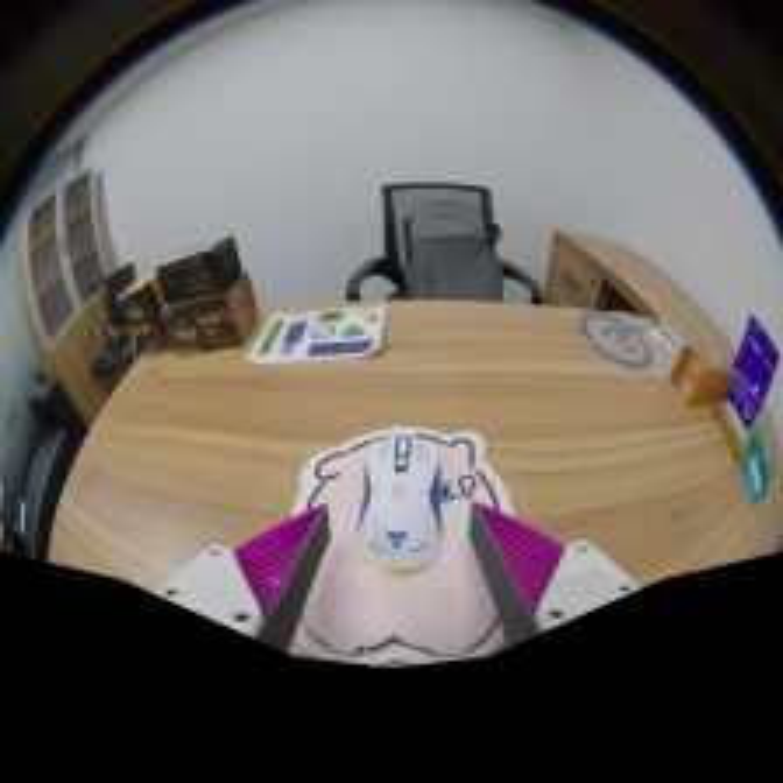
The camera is 246 millimeters above the tabletop.
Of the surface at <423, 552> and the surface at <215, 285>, the surface at <423, 552> is lower.
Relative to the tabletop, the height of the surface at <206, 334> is 34 millimeters.
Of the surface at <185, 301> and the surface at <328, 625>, the surface at <328, 625> is lower.
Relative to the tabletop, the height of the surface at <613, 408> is 0 millimeters.
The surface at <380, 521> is 36 millimeters above the tabletop.
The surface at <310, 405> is 0 millimeters above the tabletop.
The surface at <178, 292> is 116 millimeters above the tabletop.
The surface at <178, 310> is 88 millimeters above the tabletop.
